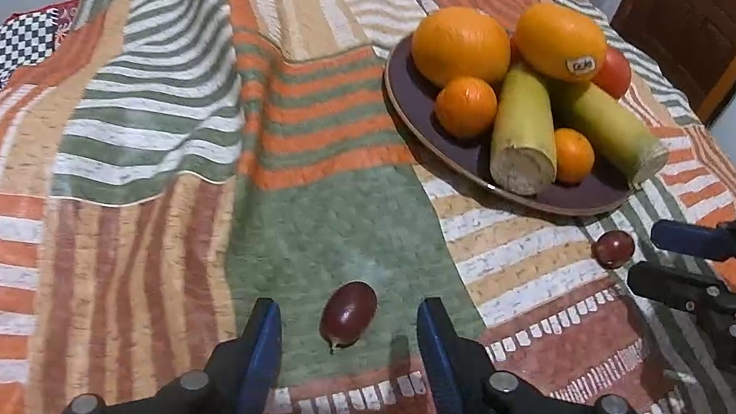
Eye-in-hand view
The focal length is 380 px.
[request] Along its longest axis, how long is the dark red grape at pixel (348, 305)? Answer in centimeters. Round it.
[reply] It comes to about 3 cm.
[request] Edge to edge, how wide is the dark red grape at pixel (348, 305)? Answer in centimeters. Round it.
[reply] Looks like 2 cm.
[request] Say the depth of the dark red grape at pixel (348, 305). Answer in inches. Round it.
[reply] Approximately 6 in.
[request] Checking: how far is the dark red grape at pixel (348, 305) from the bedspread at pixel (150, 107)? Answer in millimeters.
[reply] ~166 mm
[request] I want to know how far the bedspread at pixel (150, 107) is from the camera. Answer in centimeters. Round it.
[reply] Somewhere near 20 cm.
